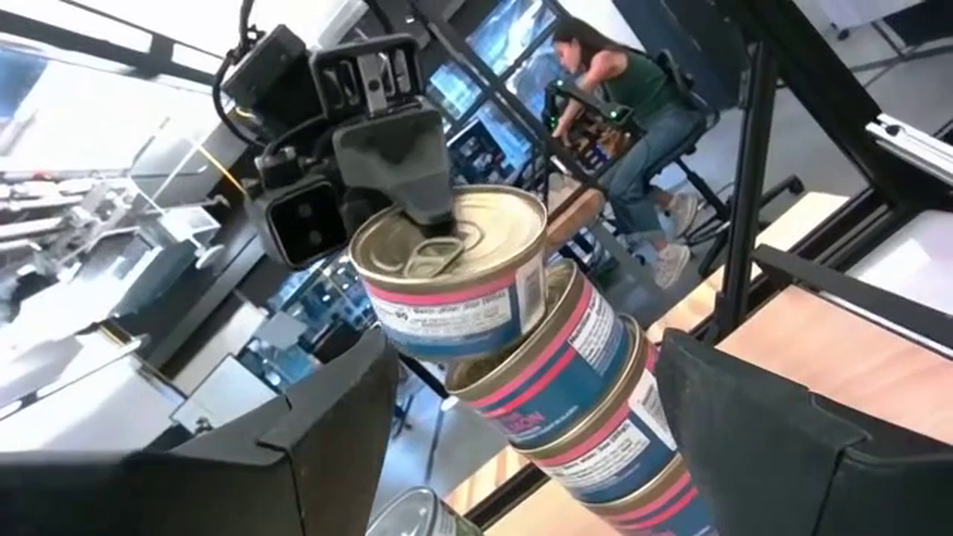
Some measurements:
Does the gold lid at column 453, row 252 appear on the left or right relative to the tool tip?
=> left
Along the approach direction, how far must the gripper still advance to reach the gold lid at column 453, row 252 (millimetres)? No need to be exact.
=> about 88 millimetres
